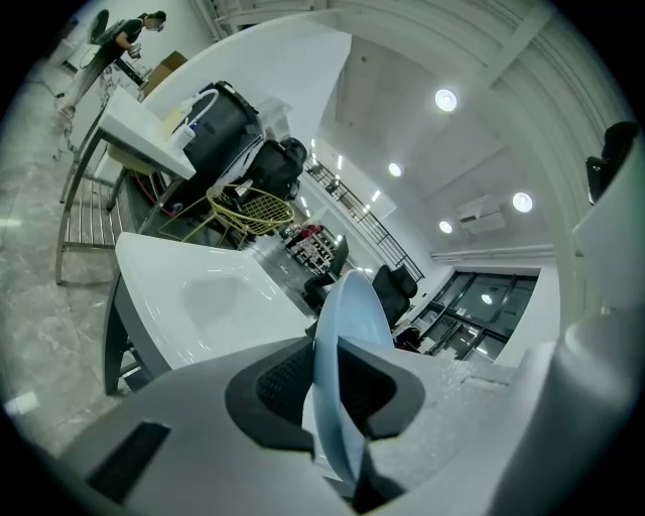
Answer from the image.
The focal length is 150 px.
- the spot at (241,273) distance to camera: 0.40 meters.
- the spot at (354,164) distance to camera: 5.84 meters.
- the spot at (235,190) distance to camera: 1.04 meters.
